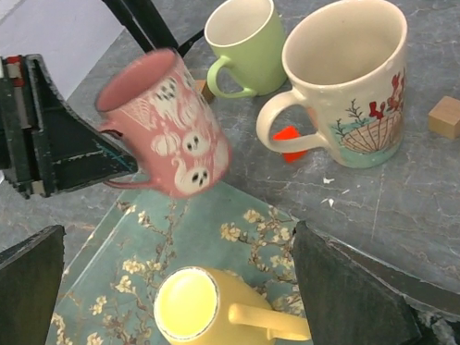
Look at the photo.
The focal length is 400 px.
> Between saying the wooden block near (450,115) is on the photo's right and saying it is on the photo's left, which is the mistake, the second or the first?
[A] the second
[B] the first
A
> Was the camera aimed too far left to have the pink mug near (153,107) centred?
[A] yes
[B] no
B
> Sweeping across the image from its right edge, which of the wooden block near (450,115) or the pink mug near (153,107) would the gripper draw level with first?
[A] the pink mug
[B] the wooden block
B
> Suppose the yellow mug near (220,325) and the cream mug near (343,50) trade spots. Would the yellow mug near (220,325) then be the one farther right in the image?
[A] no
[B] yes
B
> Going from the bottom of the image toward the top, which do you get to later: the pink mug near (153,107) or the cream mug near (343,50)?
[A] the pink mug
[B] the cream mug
B
